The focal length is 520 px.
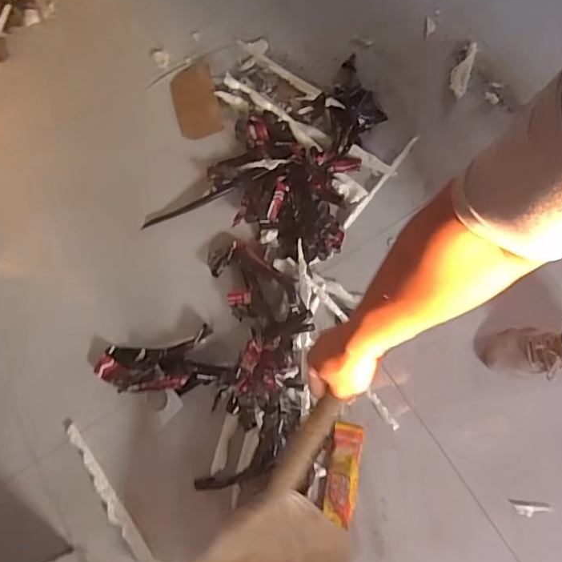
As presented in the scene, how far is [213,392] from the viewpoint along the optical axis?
1255 mm

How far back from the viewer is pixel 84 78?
1.55m

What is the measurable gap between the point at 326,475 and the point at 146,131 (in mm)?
1161

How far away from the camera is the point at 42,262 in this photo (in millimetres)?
1956

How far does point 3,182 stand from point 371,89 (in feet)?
3.89

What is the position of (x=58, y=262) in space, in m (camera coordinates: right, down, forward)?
(-0.805, -0.079, 1.980)

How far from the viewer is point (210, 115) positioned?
58.82 inches

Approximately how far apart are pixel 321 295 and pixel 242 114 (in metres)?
0.57

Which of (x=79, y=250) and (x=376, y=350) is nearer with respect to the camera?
(x=376, y=350)

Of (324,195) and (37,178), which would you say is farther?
(37,178)

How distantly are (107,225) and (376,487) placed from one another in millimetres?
1313

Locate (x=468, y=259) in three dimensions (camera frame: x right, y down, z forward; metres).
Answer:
(0.160, -0.019, 0.424)

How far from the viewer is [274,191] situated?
4.257 ft

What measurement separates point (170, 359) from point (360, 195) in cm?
63.5

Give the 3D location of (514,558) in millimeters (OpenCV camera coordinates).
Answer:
(514, 602, 1136)

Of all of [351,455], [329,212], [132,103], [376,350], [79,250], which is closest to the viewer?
[376,350]

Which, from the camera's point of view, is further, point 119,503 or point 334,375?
point 119,503

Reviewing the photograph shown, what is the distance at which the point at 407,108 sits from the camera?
1.44 metres

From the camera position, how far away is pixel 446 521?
1173 millimetres

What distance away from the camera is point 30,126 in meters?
1.58

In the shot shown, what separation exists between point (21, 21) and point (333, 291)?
1.21 m

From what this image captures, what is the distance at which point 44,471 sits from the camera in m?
1.30

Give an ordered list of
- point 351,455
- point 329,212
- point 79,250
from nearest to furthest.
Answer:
1. point 351,455
2. point 329,212
3. point 79,250
